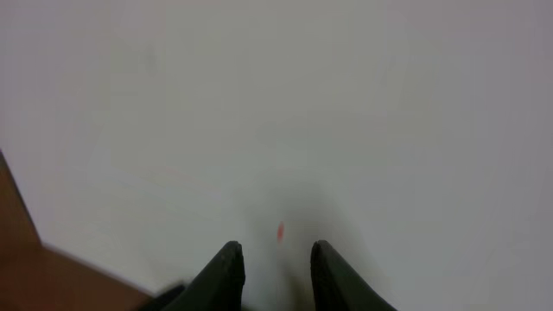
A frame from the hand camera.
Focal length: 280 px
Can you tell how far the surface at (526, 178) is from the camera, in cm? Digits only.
14.3
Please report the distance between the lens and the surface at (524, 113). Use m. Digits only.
0.132
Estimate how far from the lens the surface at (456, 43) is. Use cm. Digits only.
13.0
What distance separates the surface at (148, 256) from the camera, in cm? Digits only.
31.6
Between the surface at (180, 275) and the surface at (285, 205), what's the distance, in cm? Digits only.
17.8
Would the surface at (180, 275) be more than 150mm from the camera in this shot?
yes
